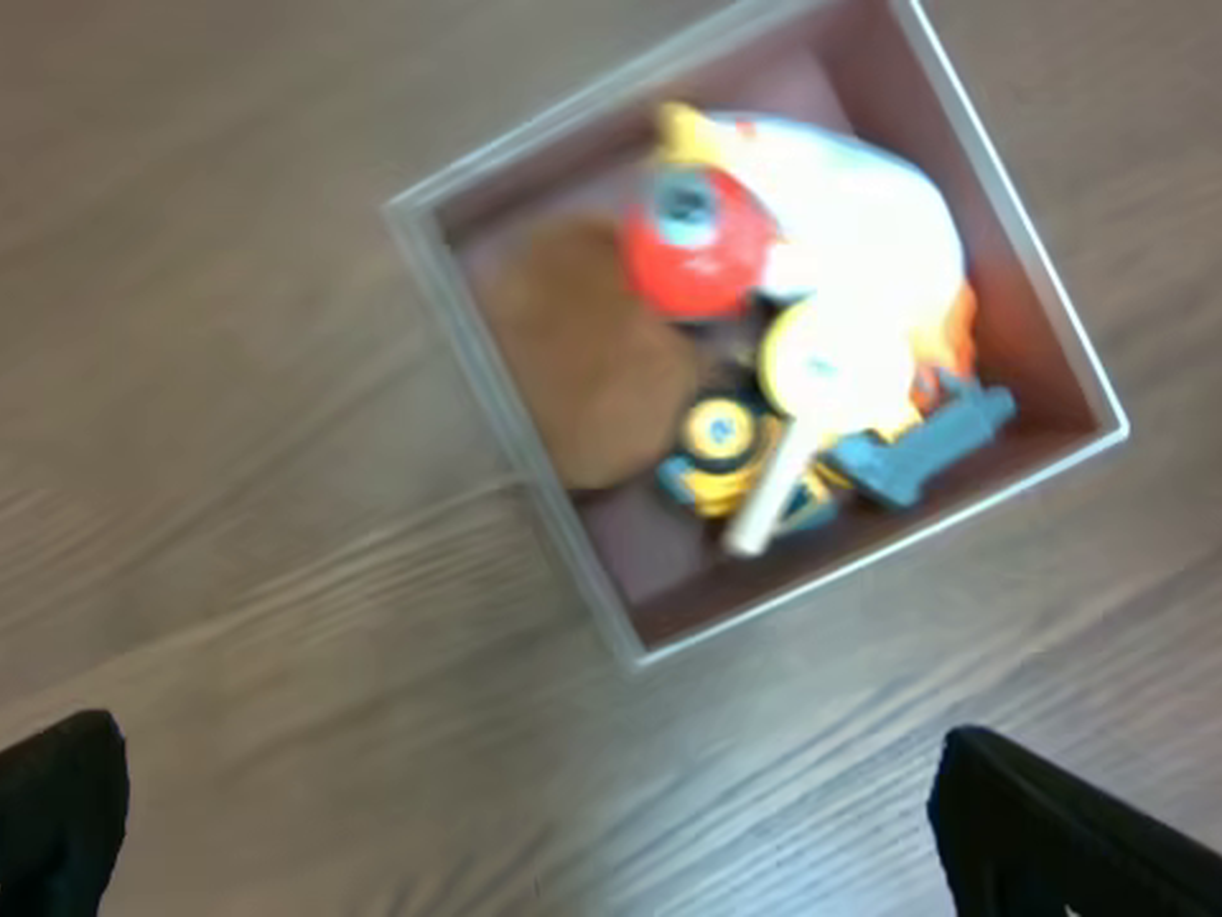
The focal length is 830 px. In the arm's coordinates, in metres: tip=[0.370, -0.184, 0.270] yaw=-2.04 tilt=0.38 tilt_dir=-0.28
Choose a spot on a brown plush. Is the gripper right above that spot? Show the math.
Brown plush: pixel (602, 360)
Spot straight below the gripper: (576, 507)
Gap right in the picture ~ 0.009 m
Gap up in the picture ~ 0.054 m
Picture right, in the arm's axes = (cos(yaw), sin(yaw)) = (cos(-2.04), sin(-2.04)) = (-0.452, -0.892)
Picture up, in the arm's axes = (-sin(yaw), cos(yaw)) = (0.892, -0.452)
Move = gap right * picture right + gap up * picture up = 0.009 * (-0.452, -0.892) + 0.054 * (0.892, -0.452) = (0.044, -0.032) m
Goal = tip + move = (0.370, -0.184) + (0.044, -0.032) = (0.414, -0.216) m
Length of the move = sqrt(0.044**2 + (-0.032)**2) = 0.054 m
Lined up (within 0.02 m)? 0.054 >= 0.02, so no
